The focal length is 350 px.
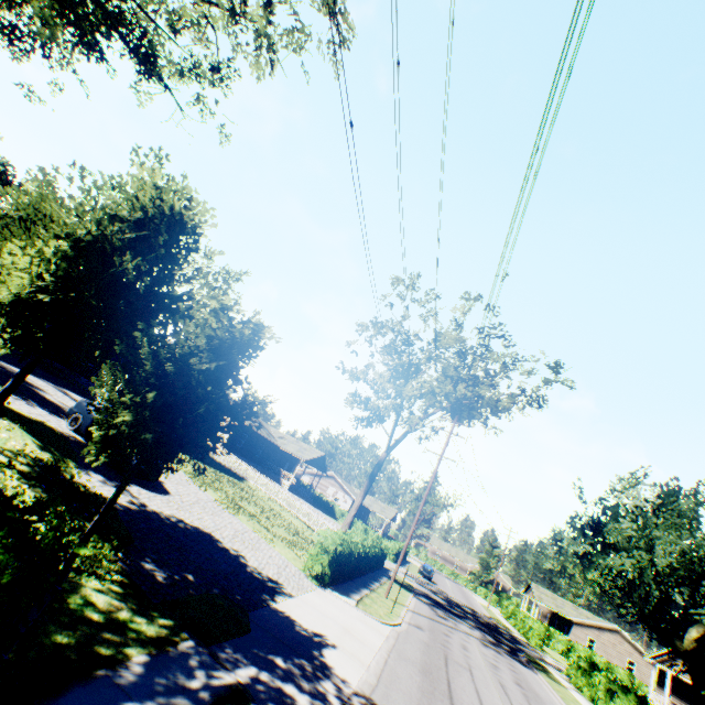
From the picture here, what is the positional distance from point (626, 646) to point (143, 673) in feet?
239

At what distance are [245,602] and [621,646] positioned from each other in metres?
68.7

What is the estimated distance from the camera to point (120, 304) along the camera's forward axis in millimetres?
10367

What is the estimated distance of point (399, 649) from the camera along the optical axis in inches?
513

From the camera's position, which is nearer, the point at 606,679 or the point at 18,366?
the point at 18,366

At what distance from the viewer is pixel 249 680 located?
662 cm

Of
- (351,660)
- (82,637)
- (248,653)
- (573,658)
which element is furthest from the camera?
(573,658)

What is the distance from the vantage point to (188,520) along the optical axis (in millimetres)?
13109

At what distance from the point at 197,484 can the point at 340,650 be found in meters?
12.2

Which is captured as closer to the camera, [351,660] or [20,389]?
[351,660]

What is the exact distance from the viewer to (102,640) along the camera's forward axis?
558 cm

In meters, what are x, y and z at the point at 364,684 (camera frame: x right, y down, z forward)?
(0.29, 8.43, 8.95)

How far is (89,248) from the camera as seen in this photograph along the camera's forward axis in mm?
8648

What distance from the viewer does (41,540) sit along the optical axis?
4055mm

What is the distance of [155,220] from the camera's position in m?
9.96

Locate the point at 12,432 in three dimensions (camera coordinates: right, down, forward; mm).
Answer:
(-9723, 2285, 10086)

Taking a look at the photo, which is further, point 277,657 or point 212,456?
point 212,456

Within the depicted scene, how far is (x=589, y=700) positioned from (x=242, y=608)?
29.6 metres

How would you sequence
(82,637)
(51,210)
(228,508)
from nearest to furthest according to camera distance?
(82,637) → (51,210) → (228,508)

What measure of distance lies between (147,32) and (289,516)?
30.0 meters

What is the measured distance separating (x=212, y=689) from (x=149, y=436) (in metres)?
4.35

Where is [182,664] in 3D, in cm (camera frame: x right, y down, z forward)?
(-289, 531, 600)

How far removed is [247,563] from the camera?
12.7 m
